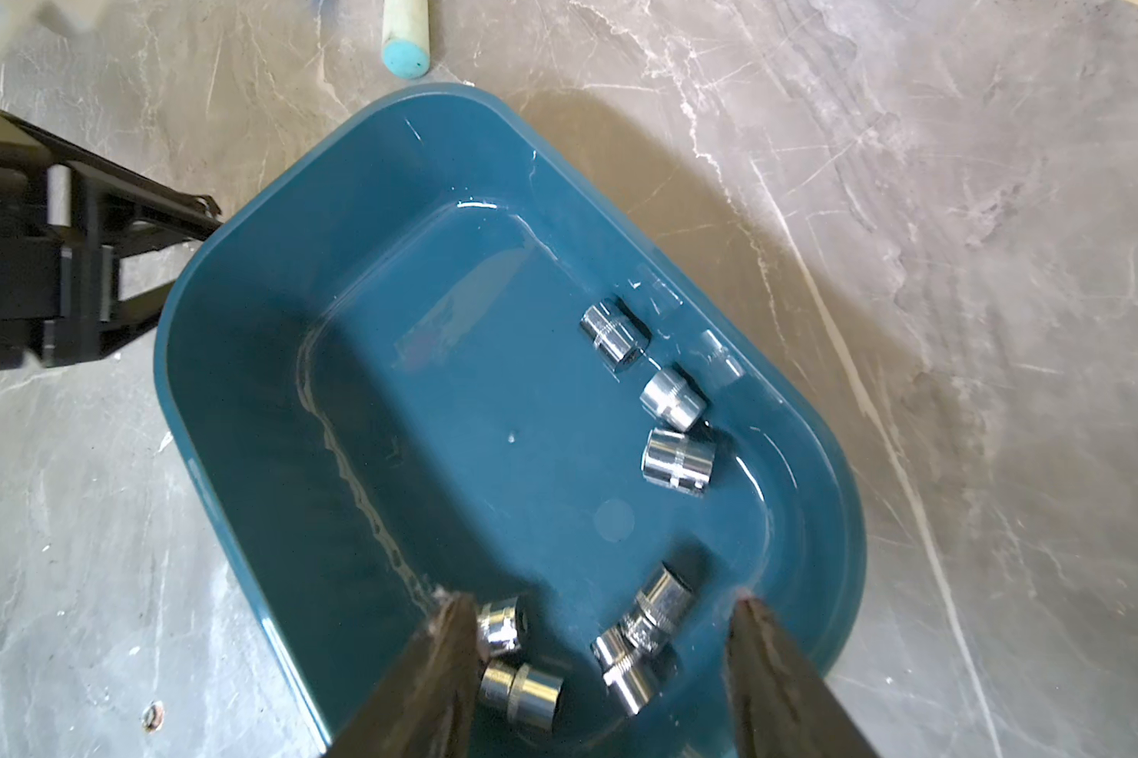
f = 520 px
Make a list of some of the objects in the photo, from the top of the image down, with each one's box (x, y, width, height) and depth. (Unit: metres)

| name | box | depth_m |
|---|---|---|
| silver metal socket | [580, 299, 67, 70] | 0.219 |
| silver metal socket | [640, 367, 68, 66] | 0.209 |
| silver metal socket | [642, 429, 75, 67] | 0.201 |
| silver metal socket | [619, 564, 77, 93] | 0.191 |
| silver metal socket | [477, 596, 49, 61] | 0.199 |
| silver metal socket | [603, 653, 56, 64] | 0.185 |
| silver metal socket | [479, 660, 84, 73] | 0.189 |

